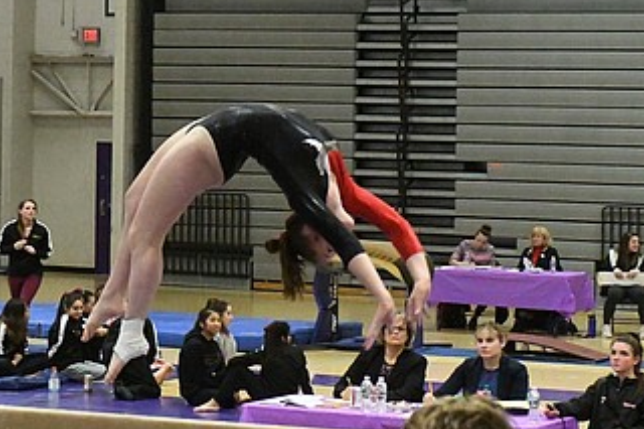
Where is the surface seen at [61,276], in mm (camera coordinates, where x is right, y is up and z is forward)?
(-3794, -908, 27068)

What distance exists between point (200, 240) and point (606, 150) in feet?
19.2

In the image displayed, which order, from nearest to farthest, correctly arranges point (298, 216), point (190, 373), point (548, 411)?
point (298, 216) < point (548, 411) < point (190, 373)

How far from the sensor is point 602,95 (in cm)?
2376

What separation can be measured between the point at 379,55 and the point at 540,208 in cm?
303

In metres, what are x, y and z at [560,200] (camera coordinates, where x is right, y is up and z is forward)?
(3.05, 0.18, 23.95)

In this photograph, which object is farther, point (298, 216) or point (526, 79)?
point (526, 79)

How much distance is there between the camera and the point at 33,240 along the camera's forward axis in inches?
690

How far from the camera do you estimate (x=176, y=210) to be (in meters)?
6.49

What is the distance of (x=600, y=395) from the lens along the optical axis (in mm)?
10364

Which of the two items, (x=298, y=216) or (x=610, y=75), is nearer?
(x=298, y=216)

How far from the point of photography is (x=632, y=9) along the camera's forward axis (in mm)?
23545

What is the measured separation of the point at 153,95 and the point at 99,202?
7.50ft

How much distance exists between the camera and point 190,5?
25913 millimetres

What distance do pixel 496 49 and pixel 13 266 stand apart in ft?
28.5

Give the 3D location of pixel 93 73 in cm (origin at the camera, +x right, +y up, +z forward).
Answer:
(-337, 208, 2744)

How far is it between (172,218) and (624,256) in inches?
661

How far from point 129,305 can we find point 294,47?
18882 millimetres

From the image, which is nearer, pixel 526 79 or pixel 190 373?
pixel 190 373

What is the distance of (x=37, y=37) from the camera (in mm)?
27726

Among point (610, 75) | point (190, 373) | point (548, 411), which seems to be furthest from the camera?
point (610, 75)

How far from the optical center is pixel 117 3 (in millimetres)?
25653

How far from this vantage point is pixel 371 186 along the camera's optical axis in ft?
81.6
